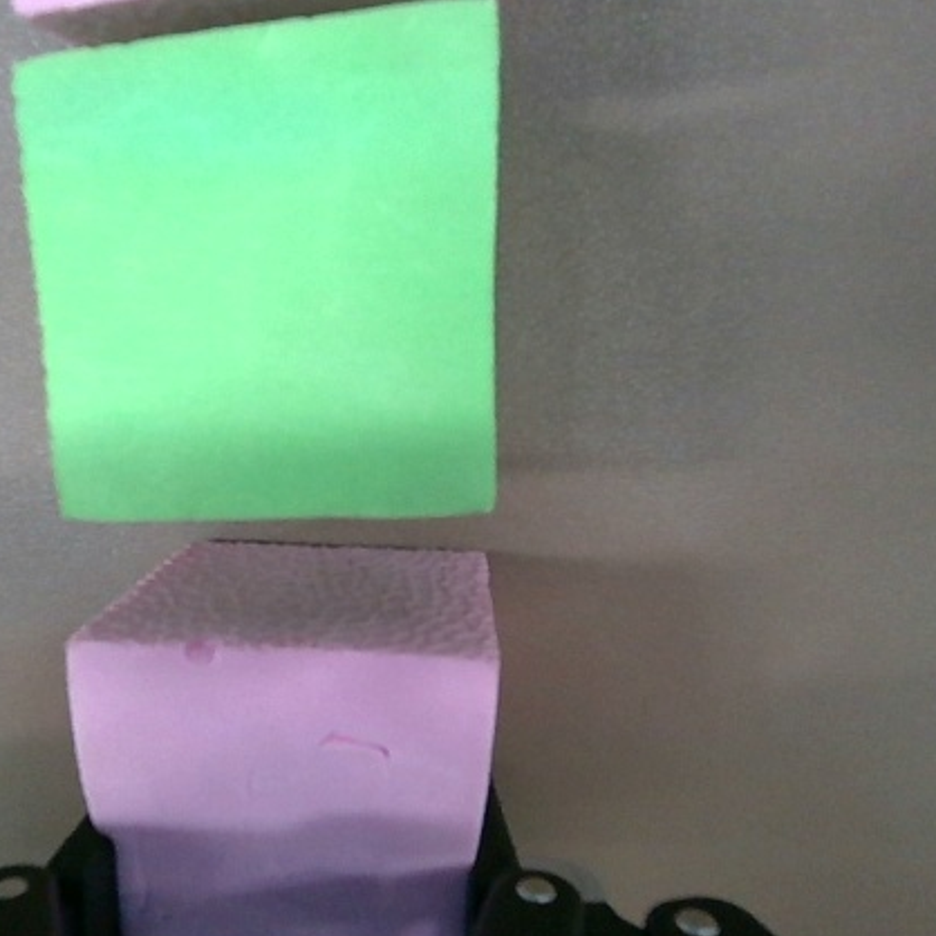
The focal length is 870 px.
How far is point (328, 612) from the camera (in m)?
0.124
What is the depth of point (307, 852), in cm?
11.5
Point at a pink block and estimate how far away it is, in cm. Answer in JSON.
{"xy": [285, 702], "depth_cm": 11.0}
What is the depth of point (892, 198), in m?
0.147
